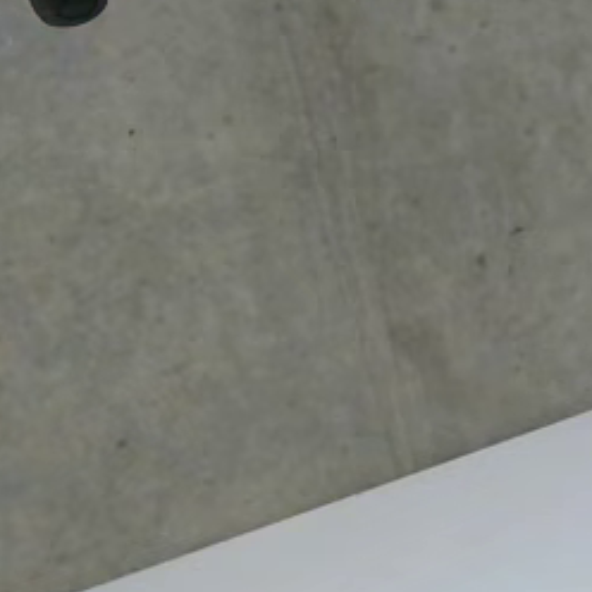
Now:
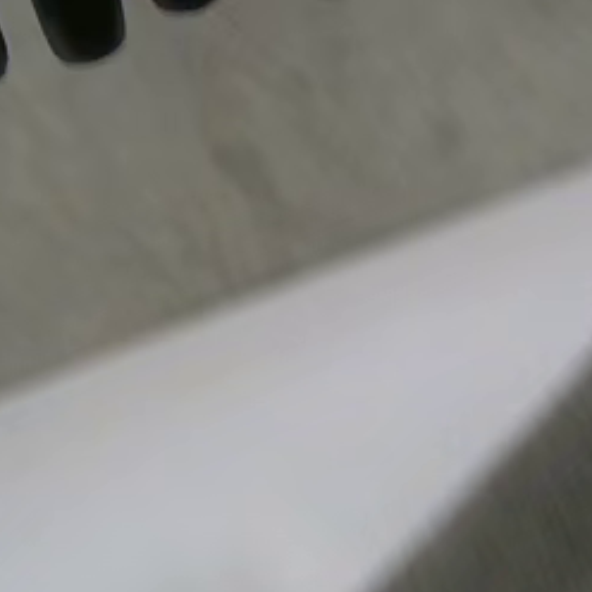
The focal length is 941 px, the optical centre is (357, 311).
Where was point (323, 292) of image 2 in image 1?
[491, 473]
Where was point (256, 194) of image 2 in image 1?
[428, 370]
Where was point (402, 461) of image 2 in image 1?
out of view
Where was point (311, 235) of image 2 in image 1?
[479, 410]
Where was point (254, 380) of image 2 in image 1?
[425, 575]
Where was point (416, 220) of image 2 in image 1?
[585, 398]
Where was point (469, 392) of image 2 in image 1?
out of view
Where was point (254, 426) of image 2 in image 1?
out of view
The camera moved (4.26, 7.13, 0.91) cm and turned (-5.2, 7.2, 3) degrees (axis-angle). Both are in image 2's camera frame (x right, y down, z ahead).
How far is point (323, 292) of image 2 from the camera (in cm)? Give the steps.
In image 1: (491, 473)
Lens distortion: small
Without the rotation = (491, 473) rotated by (5.2, -7.2, -3) degrees = (377, 381)
Disparity in y = 381 − 292 = 89 px
Pixels from centre = 381 − 311 = 70 px
Depth = (focal length × move down − pixels from centre × move ahead) / disparity = (941 × 7.13 − 70 × 0.91) / 89 = (6709.33 − 63.7) / 89 = 6645.63 / 89 = 74.7 cm
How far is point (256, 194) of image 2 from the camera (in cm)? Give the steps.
In image 1: (428, 370)
Lens distortion: small
Without the rotation = (428, 370) rotated by (5.2, -7.2, -3) degrees = (310, 284)
Disparity in y = 284 − 194 = 90 px
Pixels from centre = 284 − 311 = -27 px
Depth = (focal length × move down − pixels from centre × move ahead) / disparity = (941 × 7.13 − (-27) × 0.91) / 90 = (6709.33 − (-24.57)) / 90 = 6733.9 / 90 = 74.8 cm
